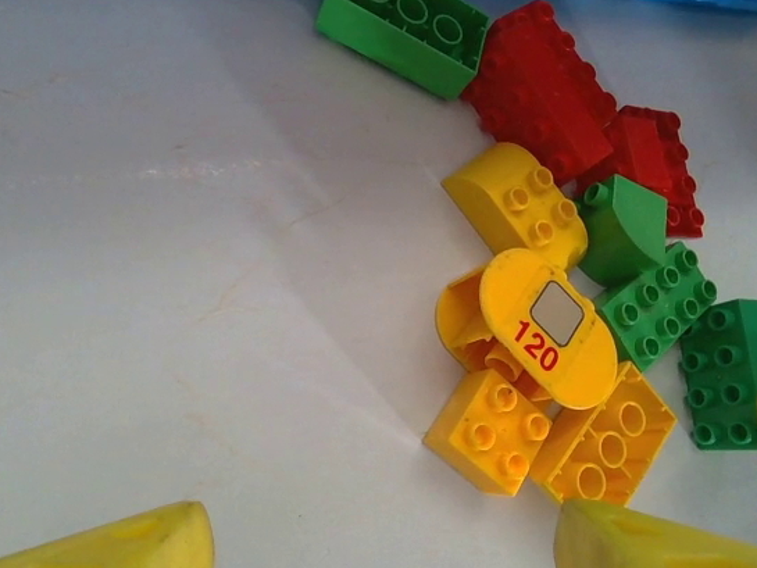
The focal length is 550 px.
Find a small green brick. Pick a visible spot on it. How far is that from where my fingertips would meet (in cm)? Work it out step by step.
Where the fingertips would meet: at (383, 528), depth ≈ 9.4 cm
Small green brick: at (729, 364), depth ≈ 22.6 cm
Forward = object depth - fingertip depth = 22.6 - 9.4 = 13.2 cm
Right of the fingertips ≈ 14.7 cm
Down from the fingertips ≈ -1.9 cm
Distance = √(forward² + right² + down²) = √(13.2² + 14.7² + (-1.9)²) = 19.8 cm
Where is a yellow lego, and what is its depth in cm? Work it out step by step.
Position in the image: (507, 195)
Edge pixels: (479, 156), (566, 270)
Apparent size = √((566 - 479)² + (270 - 156)²) = 143 px
Physical size ≈ 5.7 cm
Depth = focal length · physical size / apparent size = 550 · 5.7 / 143 = 21.9 cm
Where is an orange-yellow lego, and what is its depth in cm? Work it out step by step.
Position in the image: (600, 450)
Edge pixels: (561, 411), (649, 465)
Apparent size = √((649 - 561)² + (465 - 411)²) = 103 px
Physical size ≈ 3.9 cm
Depth = focal length · physical size / apparent size = 550 · 3.9 / 103 = 20.8 cm
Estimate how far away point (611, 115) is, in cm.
24.0
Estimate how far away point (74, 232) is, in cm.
16.5
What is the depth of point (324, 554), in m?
0.173
